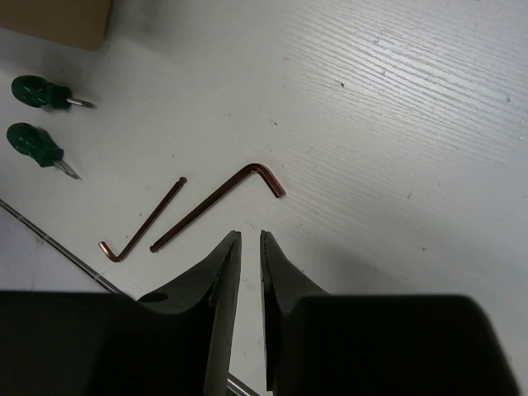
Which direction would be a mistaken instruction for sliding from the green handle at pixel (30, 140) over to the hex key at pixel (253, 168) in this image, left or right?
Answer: Left.
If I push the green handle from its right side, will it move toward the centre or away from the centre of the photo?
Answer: Away from the centre.
